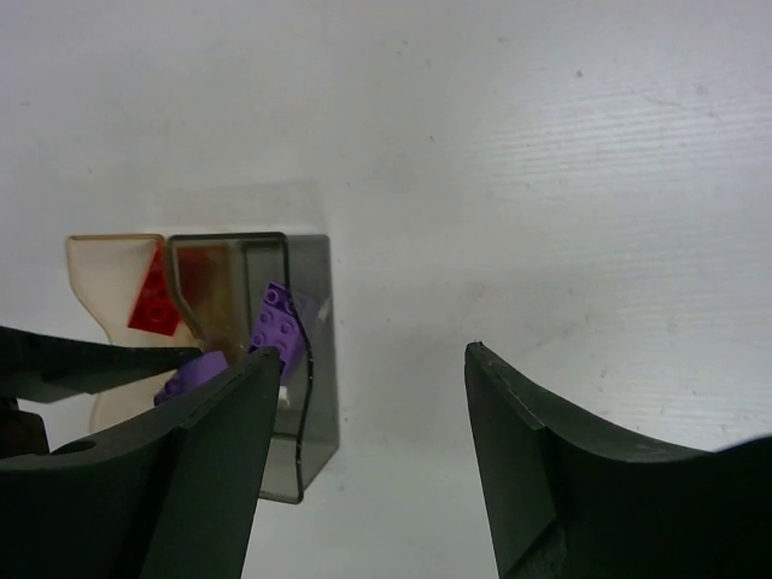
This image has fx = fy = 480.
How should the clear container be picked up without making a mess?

Grip it gently by a side wall and keep it steady so nothing inside tips out.

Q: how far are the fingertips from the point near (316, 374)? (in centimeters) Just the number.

19.3

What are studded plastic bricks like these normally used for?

Building toy models

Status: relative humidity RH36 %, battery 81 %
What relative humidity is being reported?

The reported relative humidity is RH36 %.

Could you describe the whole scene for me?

A see-through container with dark and tan edges sits on a pale table, with red and purple toy bricks in and around it. Dark gripper fingers reach in from the bottom of the view, and another dark pointed shape comes in from the left. The rest of the tabletop is mostly bare, apart from some small specks and faint streaks.

